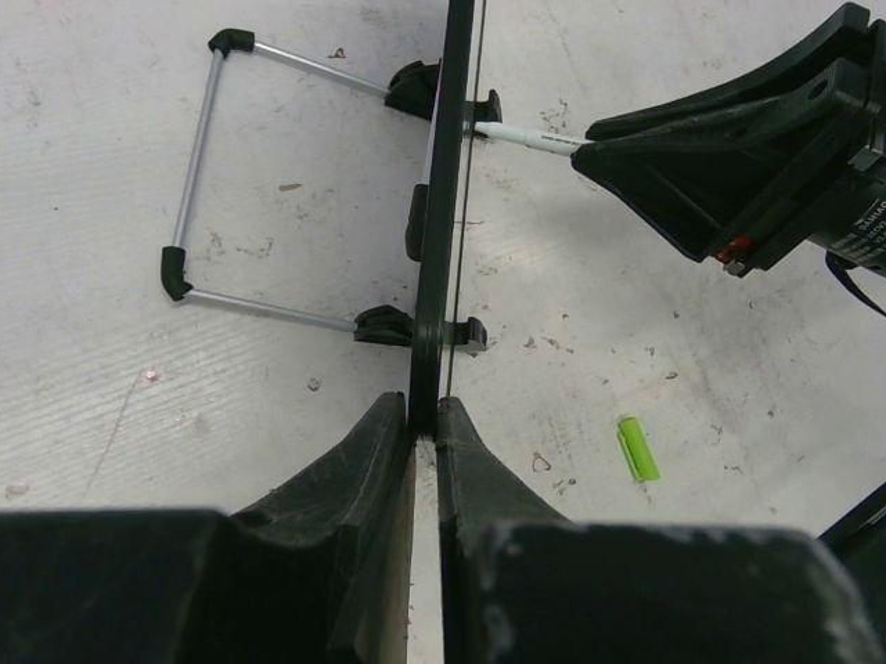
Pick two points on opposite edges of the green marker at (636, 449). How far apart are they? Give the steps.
Actual span ≈ 4.2 cm
Opposite edges: (623, 418), (649, 481)
Span in pixels = √((649 - 623)² + (481 - 418)²) = 68 px
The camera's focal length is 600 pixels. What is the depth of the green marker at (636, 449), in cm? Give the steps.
Depth = focal length · actual span / span in pixels = 600 · 4.2 / 68 = 37.1 cm
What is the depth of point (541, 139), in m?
0.31
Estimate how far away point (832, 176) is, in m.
0.23
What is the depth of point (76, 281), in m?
0.28
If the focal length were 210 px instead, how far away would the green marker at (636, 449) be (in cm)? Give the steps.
Depth = focal length · actual span / span in pixels = 210 · 4.2 / 68 = 13.0 cm
